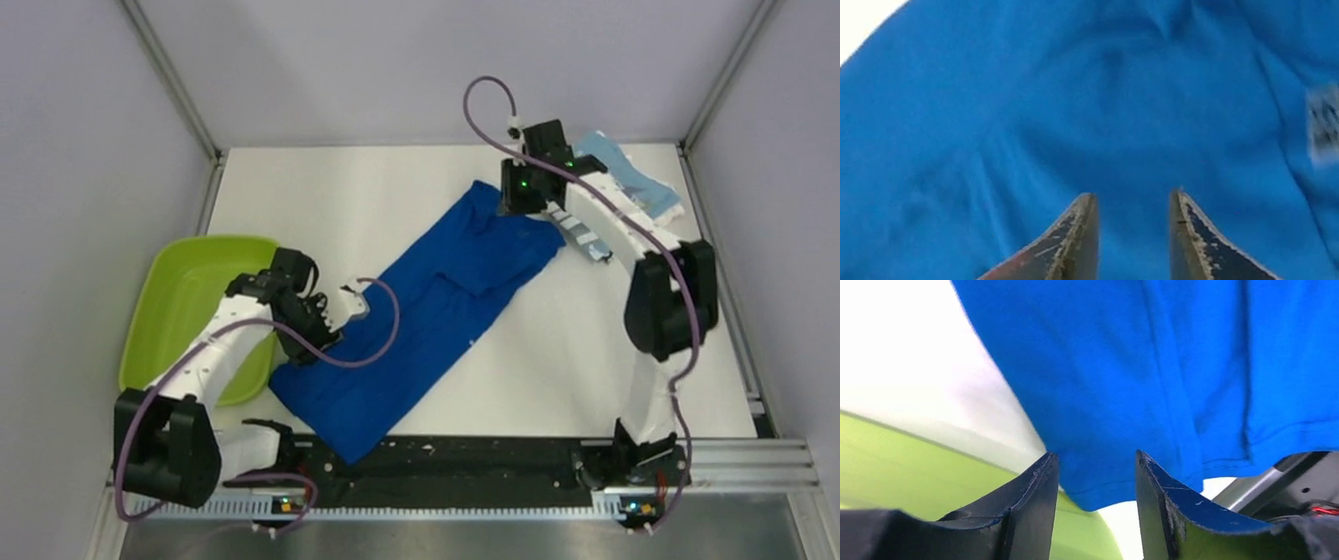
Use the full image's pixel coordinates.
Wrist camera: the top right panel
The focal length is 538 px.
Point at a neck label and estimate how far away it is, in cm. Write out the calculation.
Location: (1329, 123)
Opposite edges: (1324, 86), (1329, 164)
Size in the image = √((1329 - 1324)² + (164 - 86)²) = 78 px
Physical size ≈ 3.6 cm
Depth = focal length × physical size / size in the image = 538 × 3.6 / 78 = 24.8 cm
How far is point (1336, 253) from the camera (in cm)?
25.3
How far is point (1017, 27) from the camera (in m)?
0.27
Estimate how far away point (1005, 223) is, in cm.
29.2
